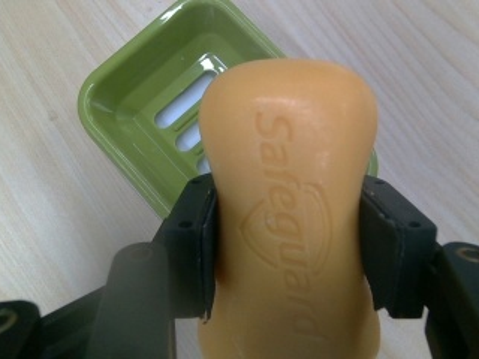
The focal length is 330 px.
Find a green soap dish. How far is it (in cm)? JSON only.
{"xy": [142, 90], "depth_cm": 17.2}
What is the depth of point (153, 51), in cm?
16.1
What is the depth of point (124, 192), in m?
0.18
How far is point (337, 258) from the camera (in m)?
0.08
